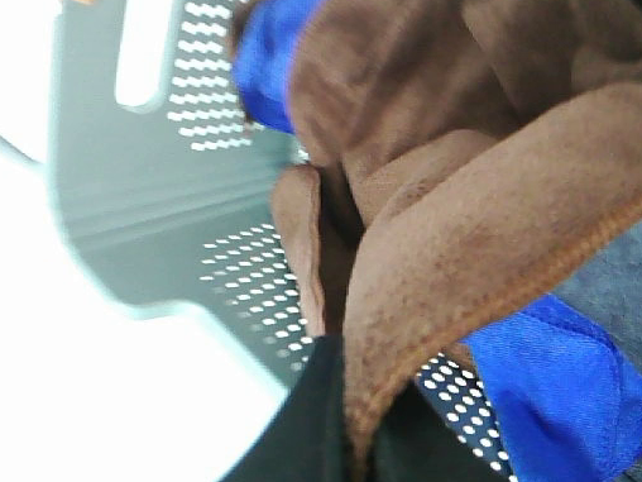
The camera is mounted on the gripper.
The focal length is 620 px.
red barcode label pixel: can't see any red barcode label
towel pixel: x=497, y=129
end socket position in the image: can't see any end socket
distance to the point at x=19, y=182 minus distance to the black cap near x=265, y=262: not found
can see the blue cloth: Y
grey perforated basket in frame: Y
